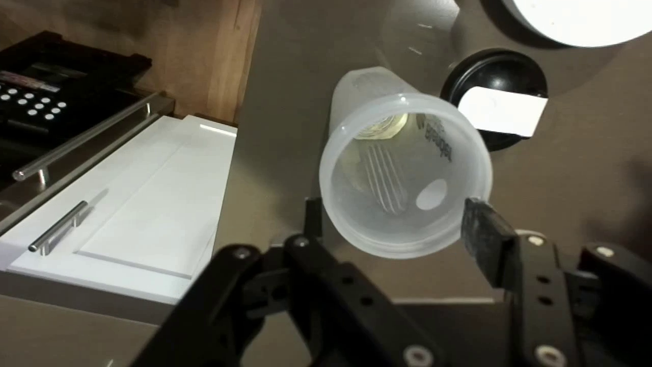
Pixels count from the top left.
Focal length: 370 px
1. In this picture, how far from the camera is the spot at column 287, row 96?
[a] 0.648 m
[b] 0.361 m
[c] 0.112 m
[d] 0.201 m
b
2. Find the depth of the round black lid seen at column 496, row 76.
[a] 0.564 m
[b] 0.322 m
b
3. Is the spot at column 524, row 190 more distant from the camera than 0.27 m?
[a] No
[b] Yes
b
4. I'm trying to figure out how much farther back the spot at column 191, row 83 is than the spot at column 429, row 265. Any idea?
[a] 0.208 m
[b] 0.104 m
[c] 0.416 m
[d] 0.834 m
d
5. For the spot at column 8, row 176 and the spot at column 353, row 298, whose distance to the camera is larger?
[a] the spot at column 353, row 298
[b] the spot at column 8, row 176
b
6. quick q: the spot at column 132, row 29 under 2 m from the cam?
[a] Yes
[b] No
a
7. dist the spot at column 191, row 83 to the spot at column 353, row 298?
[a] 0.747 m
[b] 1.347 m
b
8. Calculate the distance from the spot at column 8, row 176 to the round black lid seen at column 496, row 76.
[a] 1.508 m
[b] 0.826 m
b
